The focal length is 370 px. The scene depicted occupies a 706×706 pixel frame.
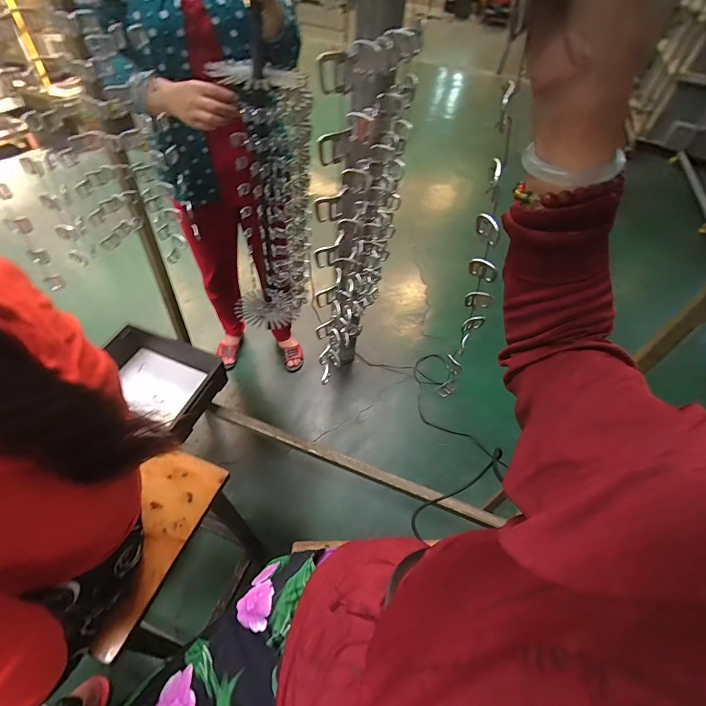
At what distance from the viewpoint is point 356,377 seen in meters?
1.669

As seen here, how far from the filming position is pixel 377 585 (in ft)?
1.346

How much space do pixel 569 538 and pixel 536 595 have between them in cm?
3.2

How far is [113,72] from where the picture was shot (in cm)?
79.3

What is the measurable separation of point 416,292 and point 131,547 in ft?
5.980

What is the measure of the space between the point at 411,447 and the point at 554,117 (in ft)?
4.676

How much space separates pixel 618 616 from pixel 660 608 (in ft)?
0.051

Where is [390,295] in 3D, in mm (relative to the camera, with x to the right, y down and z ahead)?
(207, -316, 2046)

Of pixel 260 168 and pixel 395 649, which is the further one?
pixel 260 168

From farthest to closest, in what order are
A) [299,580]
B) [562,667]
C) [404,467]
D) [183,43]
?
[404,467] > [183,43] > [299,580] > [562,667]

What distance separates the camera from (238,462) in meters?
1.375

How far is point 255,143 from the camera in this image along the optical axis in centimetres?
79.7

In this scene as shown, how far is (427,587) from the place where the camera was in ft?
0.962

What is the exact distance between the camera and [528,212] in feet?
0.934

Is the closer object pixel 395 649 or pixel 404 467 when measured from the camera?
pixel 395 649

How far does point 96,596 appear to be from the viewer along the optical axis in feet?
1.583

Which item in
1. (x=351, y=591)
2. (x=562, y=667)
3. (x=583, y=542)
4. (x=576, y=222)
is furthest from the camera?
(x=351, y=591)

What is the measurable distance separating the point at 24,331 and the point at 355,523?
1226mm

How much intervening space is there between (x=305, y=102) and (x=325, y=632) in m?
0.936

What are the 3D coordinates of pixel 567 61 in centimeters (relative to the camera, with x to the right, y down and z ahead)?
(12.8, -17.4, 22.3)

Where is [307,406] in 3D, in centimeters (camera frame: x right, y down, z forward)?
(-18.9, 22.0, 153.6)

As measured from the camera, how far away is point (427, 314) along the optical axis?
201.9 centimetres
